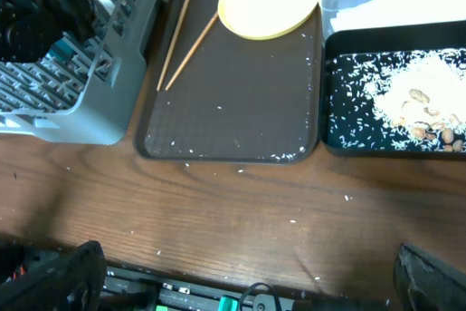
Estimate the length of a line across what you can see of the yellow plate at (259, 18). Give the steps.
True span ≈ 15.3 cm
Opposite edges: (220, 19), (306, 19)
Apparent span = 306 − 220 = 86 px
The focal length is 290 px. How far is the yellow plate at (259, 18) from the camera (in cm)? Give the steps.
Distance from the camera = focal length × true span ÷ apparent span = 290 × 15.3 ÷ 86 = 51.6 cm
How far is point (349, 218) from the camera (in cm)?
36.0
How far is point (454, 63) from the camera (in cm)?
39.0
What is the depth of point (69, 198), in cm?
49.9
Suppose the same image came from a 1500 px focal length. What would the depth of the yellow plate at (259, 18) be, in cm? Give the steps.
Distance from the camera = focal length × true span ÷ apparent span = 1500 × 15.3 ÷ 86 = 266.9 cm
